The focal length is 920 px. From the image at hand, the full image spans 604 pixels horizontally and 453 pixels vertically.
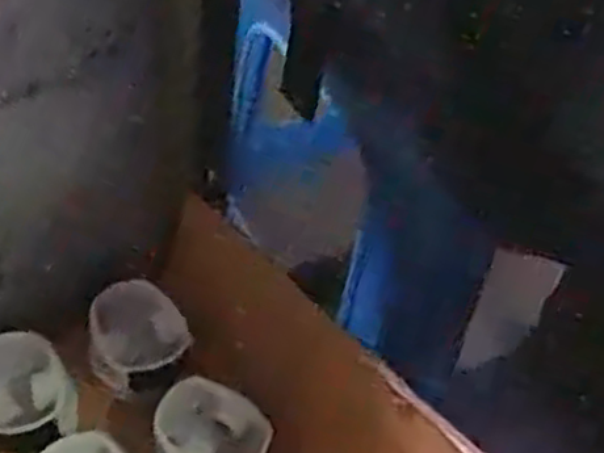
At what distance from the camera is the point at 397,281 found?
579 millimetres

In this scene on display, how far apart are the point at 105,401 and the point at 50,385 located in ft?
0.155

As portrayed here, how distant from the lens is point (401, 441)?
23.53 inches

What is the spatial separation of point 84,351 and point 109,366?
27 mm

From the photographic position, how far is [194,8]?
0.543 meters

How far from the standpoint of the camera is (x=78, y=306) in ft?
2.136

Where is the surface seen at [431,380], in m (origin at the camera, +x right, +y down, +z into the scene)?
(0.081, 0.097, 0.578)

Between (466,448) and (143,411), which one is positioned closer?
(466,448)

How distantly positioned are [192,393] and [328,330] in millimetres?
121

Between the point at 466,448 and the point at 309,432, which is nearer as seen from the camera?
the point at 466,448

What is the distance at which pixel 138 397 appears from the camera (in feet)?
2.073

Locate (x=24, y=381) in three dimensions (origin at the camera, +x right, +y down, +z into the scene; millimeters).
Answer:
(-192, 107, 626)

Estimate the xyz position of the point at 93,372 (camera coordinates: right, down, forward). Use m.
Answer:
(-0.147, 0.103, 0.642)

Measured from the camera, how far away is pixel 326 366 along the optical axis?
2.216 feet

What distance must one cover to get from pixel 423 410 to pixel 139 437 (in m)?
0.196

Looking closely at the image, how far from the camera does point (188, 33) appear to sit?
55.7cm

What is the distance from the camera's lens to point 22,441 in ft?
1.935

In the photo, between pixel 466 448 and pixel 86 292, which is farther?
pixel 86 292

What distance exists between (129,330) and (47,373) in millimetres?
66

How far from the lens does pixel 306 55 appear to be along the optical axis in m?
0.518

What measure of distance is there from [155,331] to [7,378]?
0.105 m
